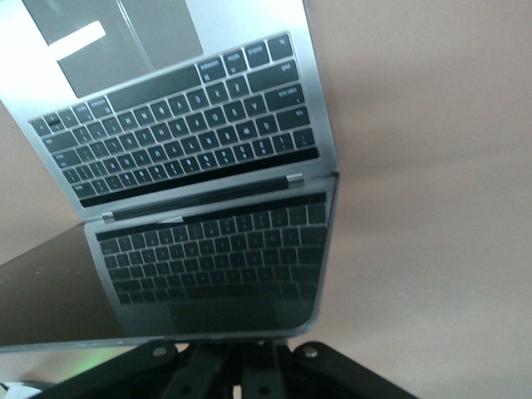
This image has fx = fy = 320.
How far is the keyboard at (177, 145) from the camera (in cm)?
29.1
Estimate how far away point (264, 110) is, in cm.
27.0
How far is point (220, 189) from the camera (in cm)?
31.6
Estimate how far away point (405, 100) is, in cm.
25.4
